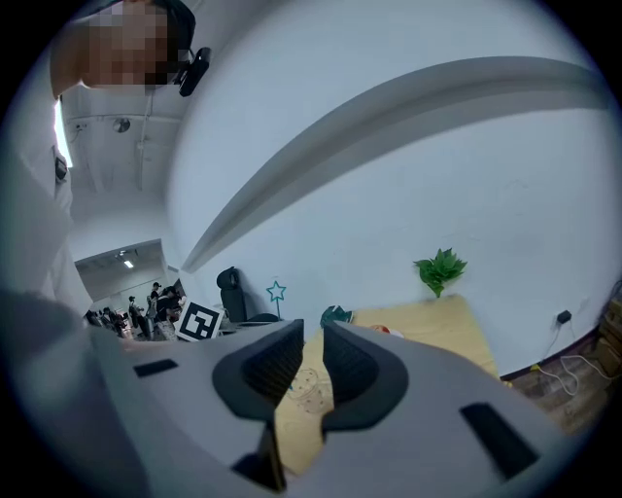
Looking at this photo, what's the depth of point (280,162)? 583 millimetres
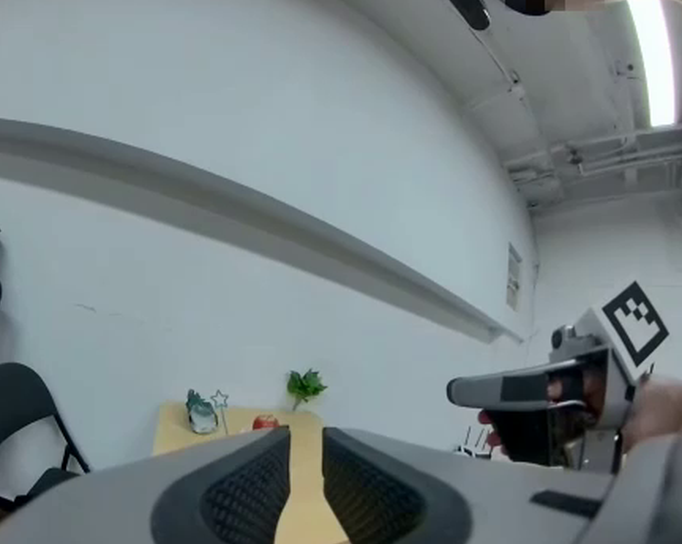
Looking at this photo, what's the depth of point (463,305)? 1538 millimetres
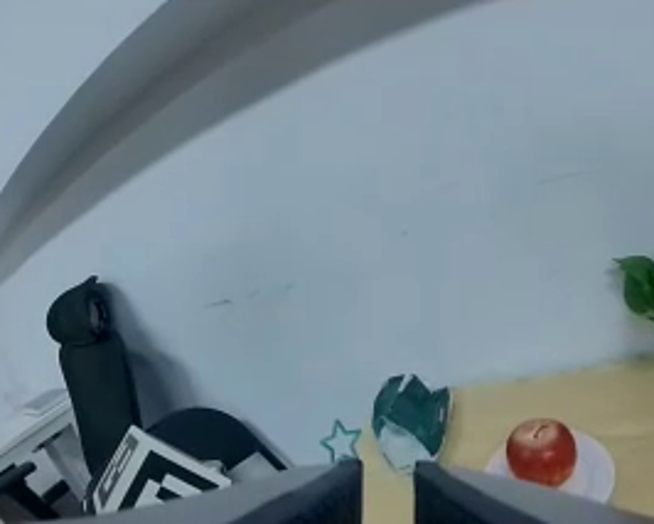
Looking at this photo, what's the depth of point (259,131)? 671 millimetres
